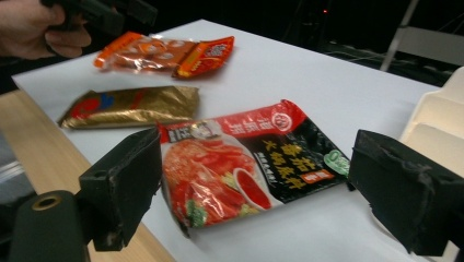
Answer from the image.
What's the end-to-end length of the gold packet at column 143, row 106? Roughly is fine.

The physical length of the gold packet at column 143, row 106 comes to roughly 19 cm.

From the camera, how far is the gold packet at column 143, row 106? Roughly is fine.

The gold packet at column 143, row 106 has a depth from the camera of 34 cm.

